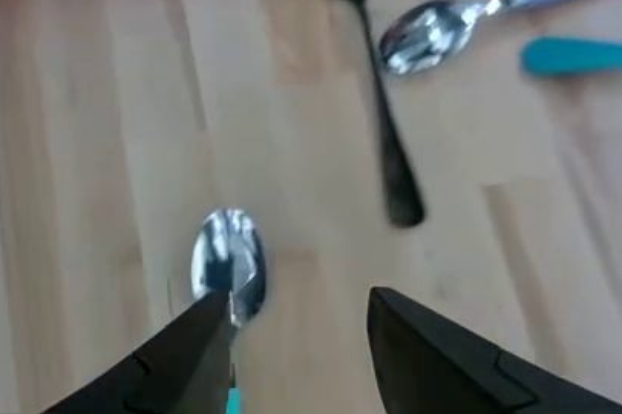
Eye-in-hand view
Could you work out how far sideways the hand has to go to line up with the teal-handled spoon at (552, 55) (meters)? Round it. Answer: Right: 0.14 meters
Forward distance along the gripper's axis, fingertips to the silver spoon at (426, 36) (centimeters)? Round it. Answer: Approx. 19 centimeters
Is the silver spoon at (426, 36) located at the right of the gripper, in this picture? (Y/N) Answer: Y
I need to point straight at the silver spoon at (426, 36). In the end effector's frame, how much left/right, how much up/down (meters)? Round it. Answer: Right: 0.08 meters, up: 0.06 meters
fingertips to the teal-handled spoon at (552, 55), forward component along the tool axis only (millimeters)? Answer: Approx. 180 millimeters
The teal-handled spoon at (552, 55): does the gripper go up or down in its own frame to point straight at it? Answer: Up
